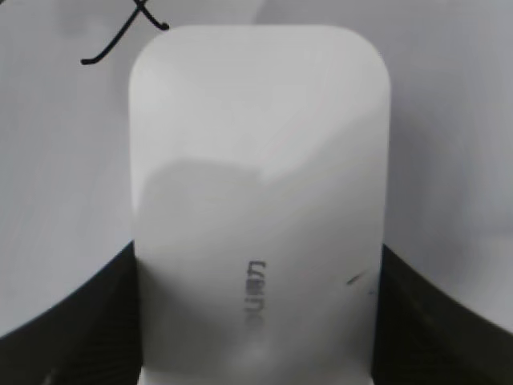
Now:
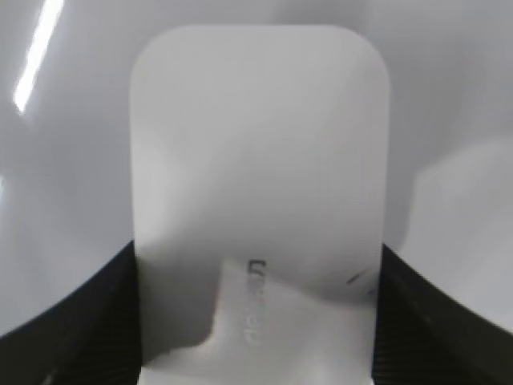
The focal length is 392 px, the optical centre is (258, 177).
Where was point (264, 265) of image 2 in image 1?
moved
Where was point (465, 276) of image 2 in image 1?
out of view
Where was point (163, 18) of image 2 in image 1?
[454, 48]
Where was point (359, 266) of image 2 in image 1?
moved
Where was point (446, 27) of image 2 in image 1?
out of view
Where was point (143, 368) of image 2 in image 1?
moved
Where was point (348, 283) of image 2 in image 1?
moved
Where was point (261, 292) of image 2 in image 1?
moved
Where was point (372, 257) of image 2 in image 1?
moved
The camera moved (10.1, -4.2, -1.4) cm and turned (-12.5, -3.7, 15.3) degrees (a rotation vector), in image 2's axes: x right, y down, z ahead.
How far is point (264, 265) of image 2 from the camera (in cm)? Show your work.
In image 1: it moved, so can't triangulate
Depth by eye ≈ 9.6 cm
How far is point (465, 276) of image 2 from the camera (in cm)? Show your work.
In image 1: out of view, so can't triangulate
Depth by eye ≈ 17.1 cm
